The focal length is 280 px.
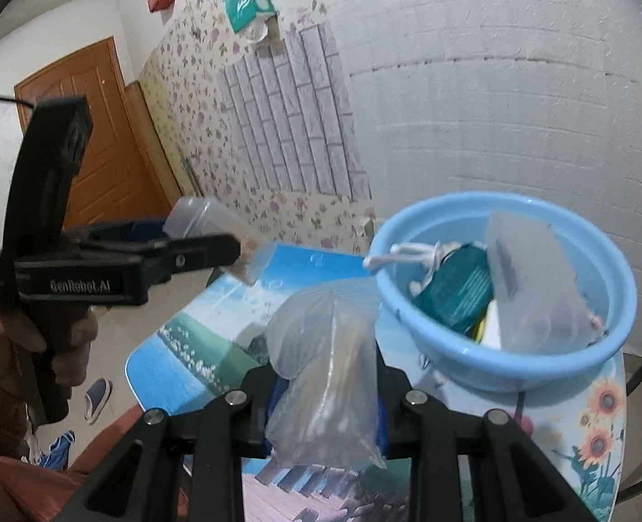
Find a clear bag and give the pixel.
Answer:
(330, 374)

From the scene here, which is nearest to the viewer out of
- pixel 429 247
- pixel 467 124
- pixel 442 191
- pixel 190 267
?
pixel 190 267

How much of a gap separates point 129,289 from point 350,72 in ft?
2.571

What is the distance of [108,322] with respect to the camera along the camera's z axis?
5.551 ft

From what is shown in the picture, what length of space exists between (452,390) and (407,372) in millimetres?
46

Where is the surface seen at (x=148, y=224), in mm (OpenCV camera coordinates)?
(-141, -31, 193)

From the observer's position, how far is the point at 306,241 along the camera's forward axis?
124.1 cm

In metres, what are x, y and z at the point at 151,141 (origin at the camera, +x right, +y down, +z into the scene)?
(-1.241, -0.885, 1.615)

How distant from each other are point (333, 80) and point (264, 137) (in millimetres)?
416

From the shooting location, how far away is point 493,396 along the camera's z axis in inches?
7.14

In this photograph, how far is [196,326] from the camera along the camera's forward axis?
36.3 cm

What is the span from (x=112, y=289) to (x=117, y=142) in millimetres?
2136

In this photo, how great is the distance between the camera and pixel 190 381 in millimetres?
276

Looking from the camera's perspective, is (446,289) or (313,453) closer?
(313,453)

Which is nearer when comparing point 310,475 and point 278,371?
point 278,371

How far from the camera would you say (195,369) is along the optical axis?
291mm

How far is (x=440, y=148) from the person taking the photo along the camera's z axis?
0.625m

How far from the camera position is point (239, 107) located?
986mm
